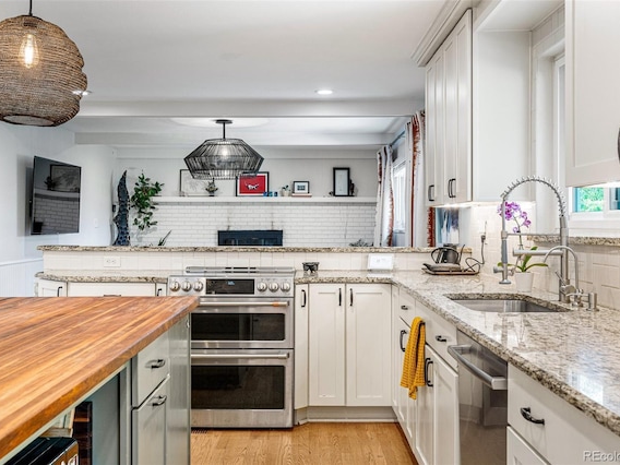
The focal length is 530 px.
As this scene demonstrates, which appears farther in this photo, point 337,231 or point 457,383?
point 337,231

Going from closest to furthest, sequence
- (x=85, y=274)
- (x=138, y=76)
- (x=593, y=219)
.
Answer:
1. (x=593, y=219)
2. (x=85, y=274)
3. (x=138, y=76)

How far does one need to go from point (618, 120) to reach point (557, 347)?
65cm

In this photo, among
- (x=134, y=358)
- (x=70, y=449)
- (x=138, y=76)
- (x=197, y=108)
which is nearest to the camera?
(x=70, y=449)

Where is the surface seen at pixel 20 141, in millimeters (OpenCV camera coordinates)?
(-3122, -982, 5707)

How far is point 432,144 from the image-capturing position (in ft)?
11.6

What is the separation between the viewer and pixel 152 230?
8.46 m

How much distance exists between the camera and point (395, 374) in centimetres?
328

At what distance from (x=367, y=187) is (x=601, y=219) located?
20.4 ft

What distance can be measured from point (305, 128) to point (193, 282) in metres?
3.92

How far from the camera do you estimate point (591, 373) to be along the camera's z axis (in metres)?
1.11

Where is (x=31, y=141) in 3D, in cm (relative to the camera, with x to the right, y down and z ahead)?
(-313, -102, 594)

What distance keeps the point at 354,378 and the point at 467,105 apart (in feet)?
5.83

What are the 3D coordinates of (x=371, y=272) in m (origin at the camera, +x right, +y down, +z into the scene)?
(0.43, 0.28, 3.73)

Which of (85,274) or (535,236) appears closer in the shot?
(535,236)

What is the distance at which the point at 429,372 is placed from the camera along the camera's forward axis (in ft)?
7.68

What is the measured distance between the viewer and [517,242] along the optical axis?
115 inches

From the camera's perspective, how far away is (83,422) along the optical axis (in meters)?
1.49

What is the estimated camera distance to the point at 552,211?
2688mm

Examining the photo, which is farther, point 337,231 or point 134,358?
point 337,231

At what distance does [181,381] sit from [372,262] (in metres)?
1.87

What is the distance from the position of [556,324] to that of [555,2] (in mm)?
1563

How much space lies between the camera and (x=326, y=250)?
383 cm
